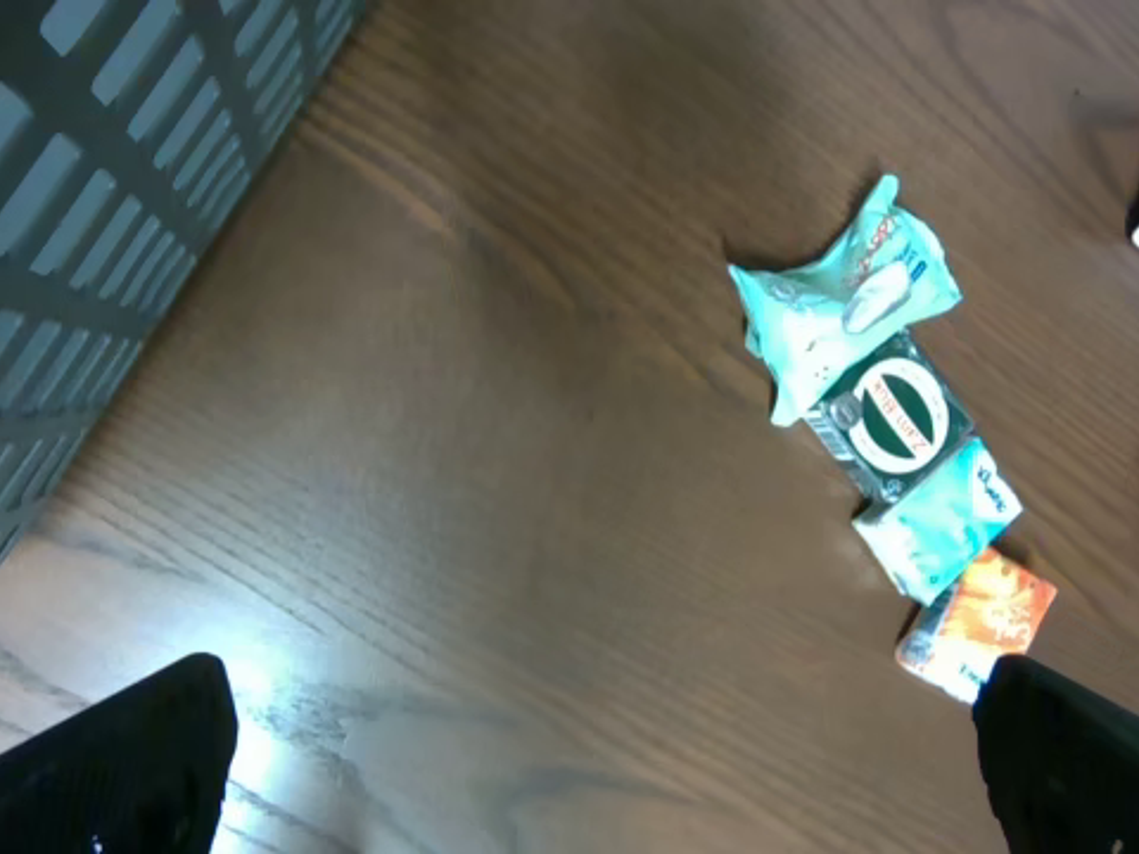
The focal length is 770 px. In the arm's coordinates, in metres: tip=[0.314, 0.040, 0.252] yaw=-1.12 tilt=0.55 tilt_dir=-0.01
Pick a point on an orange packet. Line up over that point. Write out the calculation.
Orange packet: pixel (981, 620)
Spot straight below the gripper: (442, 520)
Gap right in the image: about 0.262 m
Gap up in the image: about -0.049 m
Image right, in the arm's axes = (cos(yaw), sin(yaw)) = (cos(-1.12), sin(-1.12)) = (0.436, -0.900)
Image up, in the arm's axes = (-sin(yaw), cos(yaw)) = (0.900, 0.436)
Move = gap right * image right + gap up * image up = 0.262 * (0.436, -0.900) + (-0.049) * (0.900, 0.436) = (0.070, -0.257) m
Goal = tip + move = (0.314, 0.040) + (0.070, -0.257) = (0.384, -0.217) m
Length of the move = sqrt(0.070^2 + (-0.257)^2) = 0.266 m
Lined up already (within 0.02 m)? 0.266 >= 0.02, so no
